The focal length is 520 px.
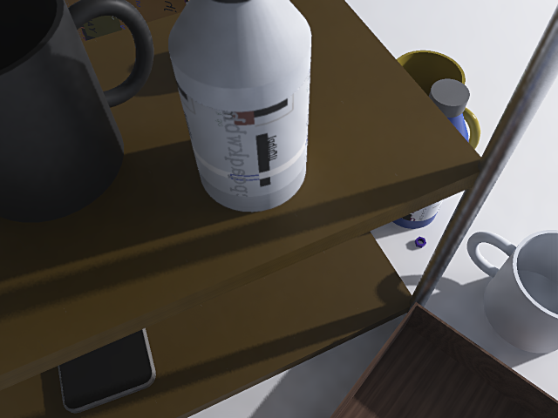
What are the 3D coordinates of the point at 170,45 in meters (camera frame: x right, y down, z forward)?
(-0.046, -0.069, 0.218)

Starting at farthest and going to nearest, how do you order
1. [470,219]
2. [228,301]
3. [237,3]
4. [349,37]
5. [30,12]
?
[228,301] > [349,37] > [470,219] > [30,12] > [237,3]

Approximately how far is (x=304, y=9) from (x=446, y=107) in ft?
0.43

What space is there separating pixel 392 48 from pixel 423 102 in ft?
1.26

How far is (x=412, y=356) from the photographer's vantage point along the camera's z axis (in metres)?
0.46

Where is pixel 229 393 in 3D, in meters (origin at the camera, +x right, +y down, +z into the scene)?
(-0.041, 0.155, 0.432)

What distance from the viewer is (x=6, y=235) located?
0.28 metres

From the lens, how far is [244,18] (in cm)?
19.6

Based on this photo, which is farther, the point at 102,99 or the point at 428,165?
the point at 428,165

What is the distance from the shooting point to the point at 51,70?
8.78 inches

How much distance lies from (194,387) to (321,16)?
313mm

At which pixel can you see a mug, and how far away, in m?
(59, 107), 0.236 m

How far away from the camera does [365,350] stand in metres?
0.46

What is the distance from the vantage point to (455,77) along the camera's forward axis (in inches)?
20.43

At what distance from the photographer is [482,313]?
47.9cm

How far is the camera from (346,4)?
38.0 centimetres

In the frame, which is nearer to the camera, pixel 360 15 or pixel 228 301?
pixel 228 301

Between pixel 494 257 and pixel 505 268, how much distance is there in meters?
0.07
